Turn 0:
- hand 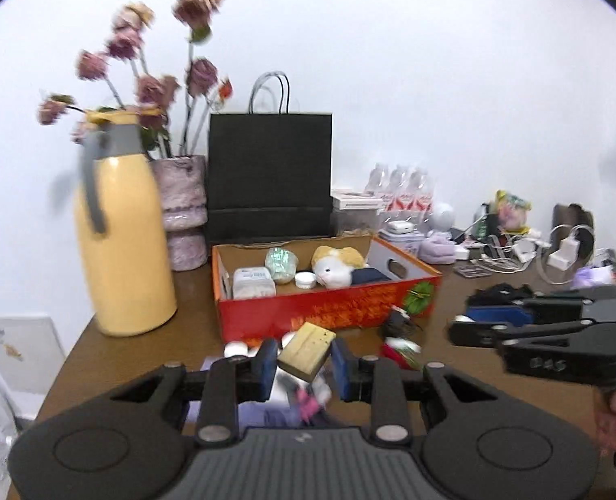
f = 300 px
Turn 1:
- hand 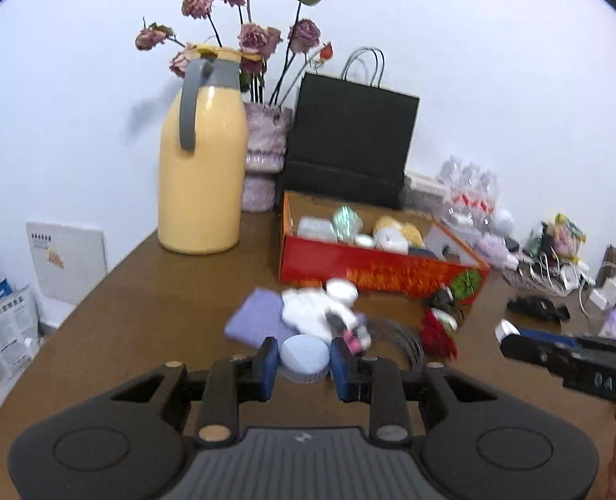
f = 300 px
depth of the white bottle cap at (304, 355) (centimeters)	13.8
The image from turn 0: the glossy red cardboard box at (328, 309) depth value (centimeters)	38.1
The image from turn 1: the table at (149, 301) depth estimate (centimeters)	31.2
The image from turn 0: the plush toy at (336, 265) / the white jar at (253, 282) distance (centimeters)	14.8
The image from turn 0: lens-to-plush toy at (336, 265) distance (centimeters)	51.5
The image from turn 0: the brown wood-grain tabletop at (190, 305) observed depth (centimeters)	45.9
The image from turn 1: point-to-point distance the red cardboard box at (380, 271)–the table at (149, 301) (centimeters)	29.5
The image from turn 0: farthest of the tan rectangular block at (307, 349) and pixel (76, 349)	pixel (76, 349)
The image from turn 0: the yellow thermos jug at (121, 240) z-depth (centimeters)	33.2
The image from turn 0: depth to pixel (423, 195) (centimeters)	75.4
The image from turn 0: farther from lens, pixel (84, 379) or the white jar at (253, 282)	white jar at (253, 282)
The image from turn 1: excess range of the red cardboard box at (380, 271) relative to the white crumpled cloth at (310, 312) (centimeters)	7.9
